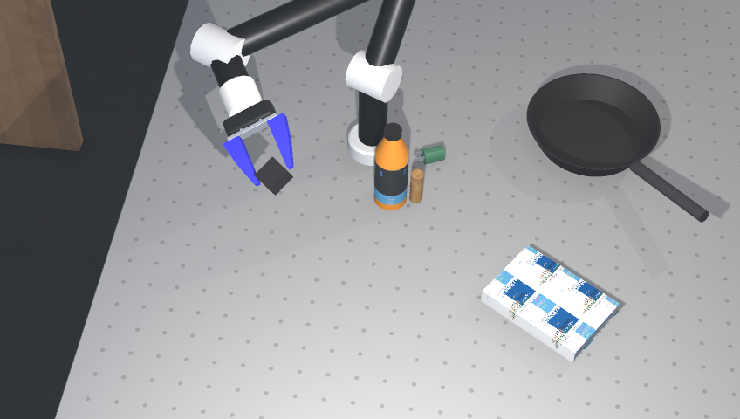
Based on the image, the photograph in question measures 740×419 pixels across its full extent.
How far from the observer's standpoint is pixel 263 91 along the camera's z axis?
2.37 m

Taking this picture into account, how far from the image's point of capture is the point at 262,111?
197.4 cm

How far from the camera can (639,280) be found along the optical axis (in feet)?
6.87

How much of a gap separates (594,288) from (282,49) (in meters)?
0.79

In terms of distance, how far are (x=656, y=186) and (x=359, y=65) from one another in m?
0.55

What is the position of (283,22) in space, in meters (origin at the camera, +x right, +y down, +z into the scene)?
(-0.139, -0.300, 2.026)

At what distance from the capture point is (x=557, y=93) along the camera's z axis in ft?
7.68

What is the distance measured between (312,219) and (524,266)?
373 mm

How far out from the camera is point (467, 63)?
2422mm

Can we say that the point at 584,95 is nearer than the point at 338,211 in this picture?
No

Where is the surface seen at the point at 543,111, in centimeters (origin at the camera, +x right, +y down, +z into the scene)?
(31.9, -18.1, 232.5)

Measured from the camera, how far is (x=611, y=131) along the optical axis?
230.6 centimetres

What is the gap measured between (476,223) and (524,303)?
0.20 m

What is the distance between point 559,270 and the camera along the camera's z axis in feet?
6.79

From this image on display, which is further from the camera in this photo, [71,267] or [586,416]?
[71,267]

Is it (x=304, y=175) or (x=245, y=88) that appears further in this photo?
(x=304, y=175)

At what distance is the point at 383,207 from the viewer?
7.157ft
